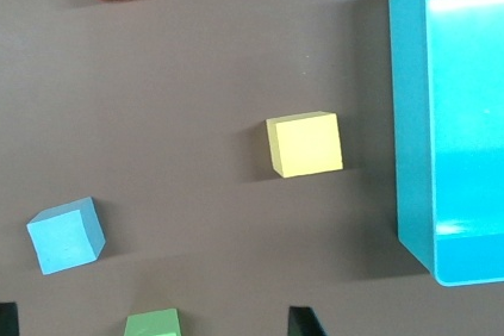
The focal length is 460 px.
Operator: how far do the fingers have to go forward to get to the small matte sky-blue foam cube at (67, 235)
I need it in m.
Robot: 0.325 metres
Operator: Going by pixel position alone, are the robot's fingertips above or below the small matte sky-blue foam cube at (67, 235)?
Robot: below
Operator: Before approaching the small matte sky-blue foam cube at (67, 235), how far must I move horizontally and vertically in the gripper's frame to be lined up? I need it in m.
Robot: left by 0.115 metres, down by 0.071 metres
